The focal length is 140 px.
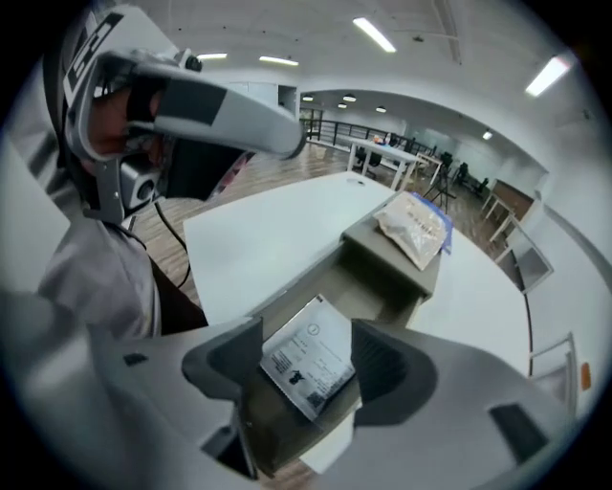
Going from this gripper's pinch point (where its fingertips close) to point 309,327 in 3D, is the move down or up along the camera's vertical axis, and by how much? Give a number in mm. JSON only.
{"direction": "down", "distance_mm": 35}

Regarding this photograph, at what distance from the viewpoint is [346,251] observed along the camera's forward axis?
185 mm

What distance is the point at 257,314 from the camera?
0.119 m

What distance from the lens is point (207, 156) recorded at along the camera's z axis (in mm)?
77

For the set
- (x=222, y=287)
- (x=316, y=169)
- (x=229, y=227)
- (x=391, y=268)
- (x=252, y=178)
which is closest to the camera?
(x=391, y=268)

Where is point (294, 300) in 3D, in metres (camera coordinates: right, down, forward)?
(-0.016, 0.062, 0.164)

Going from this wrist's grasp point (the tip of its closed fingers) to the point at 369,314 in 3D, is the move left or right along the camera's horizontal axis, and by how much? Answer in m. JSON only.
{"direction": "right", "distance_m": 0.082}

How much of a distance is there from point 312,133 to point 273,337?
6.373 meters

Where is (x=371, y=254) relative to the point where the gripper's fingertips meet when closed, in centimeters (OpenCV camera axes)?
(7.4, -4.7, 3.8)

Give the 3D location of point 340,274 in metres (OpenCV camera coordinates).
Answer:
(0.045, 0.035, 0.191)

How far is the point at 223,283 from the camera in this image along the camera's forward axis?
175 millimetres

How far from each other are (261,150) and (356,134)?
5699mm

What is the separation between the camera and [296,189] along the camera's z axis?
1.241 feet

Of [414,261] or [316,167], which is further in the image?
[316,167]

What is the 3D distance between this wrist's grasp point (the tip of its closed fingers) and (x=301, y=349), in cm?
5.8

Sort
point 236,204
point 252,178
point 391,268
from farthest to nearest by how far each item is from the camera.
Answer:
point 252,178 > point 236,204 > point 391,268

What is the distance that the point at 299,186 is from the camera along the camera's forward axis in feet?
1.300

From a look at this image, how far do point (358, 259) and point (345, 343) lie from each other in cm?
11.0

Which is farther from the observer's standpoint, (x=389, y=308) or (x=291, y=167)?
(x=291, y=167)

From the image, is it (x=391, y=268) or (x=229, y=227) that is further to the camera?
(x=229, y=227)

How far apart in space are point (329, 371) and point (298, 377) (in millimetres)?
31

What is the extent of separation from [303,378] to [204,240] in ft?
0.831

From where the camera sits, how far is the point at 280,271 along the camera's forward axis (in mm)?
199

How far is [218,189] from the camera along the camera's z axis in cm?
10.7

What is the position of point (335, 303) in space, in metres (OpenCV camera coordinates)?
(0.034, 0.068, 0.169)

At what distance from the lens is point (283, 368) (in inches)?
4.60

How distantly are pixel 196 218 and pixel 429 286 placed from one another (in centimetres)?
40.3
